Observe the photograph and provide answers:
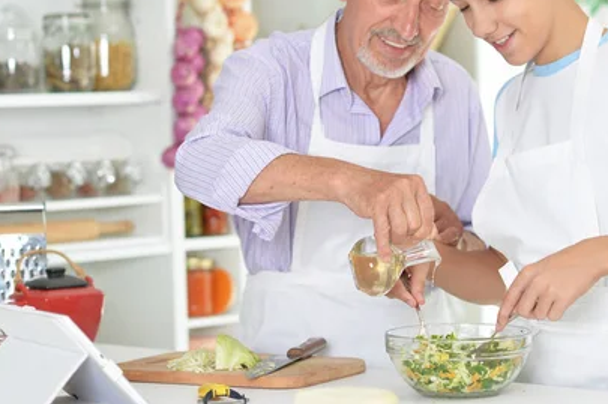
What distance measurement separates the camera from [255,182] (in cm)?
245

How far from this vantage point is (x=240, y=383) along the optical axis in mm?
2211

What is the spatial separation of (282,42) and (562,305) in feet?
3.19

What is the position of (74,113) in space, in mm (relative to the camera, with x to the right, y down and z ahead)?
(-663, -256, 4057)

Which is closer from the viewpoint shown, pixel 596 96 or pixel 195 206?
pixel 596 96

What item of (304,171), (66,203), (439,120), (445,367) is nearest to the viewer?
(445,367)

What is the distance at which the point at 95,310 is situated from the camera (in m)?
2.60

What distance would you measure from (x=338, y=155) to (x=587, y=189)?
0.60m

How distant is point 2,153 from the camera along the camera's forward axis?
12.1ft

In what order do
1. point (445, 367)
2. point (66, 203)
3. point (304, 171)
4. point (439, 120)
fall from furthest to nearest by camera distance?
point (66, 203), point (439, 120), point (304, 171), point (445, 367)

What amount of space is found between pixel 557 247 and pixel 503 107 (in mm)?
328

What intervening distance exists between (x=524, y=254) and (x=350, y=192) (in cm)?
36

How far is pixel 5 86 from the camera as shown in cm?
371

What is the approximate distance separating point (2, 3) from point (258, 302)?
5.05ft

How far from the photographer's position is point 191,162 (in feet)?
8.34

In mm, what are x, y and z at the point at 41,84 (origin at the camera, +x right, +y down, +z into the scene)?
(-709, -316, 3790)

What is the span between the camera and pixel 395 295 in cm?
239

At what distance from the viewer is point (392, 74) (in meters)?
2.72

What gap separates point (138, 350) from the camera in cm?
269

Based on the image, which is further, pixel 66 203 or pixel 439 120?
pixel 66 203

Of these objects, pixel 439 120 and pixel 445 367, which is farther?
pixel 439 120

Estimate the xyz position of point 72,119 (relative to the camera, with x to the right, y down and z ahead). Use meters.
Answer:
(-0.67, -0.24, 4.05)

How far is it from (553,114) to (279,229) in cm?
63
